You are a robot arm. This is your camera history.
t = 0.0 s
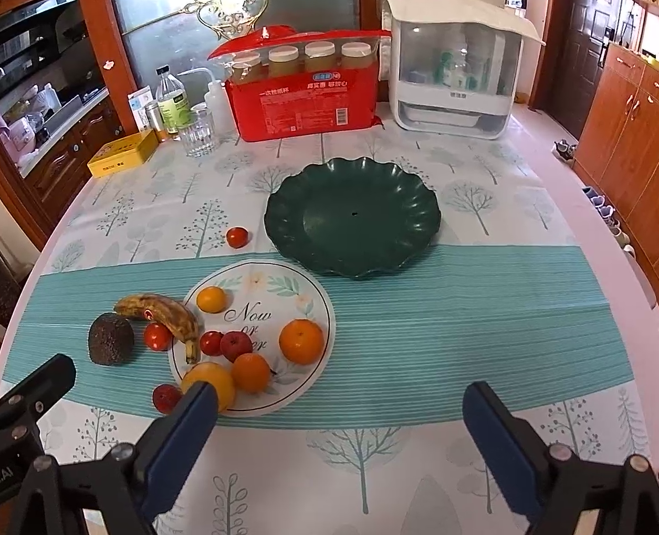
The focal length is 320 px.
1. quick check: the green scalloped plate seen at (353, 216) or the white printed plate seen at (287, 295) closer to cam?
The nearer one is the white printed plate.
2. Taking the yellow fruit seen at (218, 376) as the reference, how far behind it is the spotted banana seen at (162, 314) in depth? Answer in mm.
About 63 millimetres further away.
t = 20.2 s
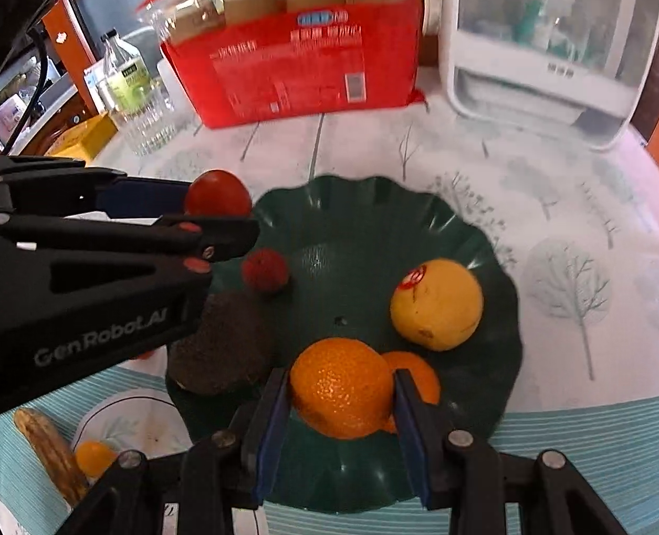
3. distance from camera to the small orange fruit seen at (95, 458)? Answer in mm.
The small orange fruit seen at (95, 458) sits about 156 millimetres away.
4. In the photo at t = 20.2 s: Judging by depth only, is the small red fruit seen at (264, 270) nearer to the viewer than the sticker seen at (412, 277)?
no
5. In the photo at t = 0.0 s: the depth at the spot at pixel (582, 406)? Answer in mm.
That's 252 millimetres.
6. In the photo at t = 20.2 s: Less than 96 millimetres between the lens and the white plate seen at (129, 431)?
no
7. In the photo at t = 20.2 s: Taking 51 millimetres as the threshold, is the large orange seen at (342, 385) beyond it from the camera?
yes
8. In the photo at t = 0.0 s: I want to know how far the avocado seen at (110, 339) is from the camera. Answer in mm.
The avocado seen at (110, 339) sits about 304 millimetres away.
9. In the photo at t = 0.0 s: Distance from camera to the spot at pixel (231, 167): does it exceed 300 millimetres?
yes
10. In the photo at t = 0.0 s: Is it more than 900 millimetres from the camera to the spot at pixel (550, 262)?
no
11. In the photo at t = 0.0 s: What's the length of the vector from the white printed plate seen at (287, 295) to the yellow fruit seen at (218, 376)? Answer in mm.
roughly 135 millimetres
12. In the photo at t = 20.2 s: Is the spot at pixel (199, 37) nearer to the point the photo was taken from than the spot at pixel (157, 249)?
no
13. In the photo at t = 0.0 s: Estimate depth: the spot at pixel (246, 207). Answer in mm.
The spot at pixel (246, 207) sits about 489 millimetres away.
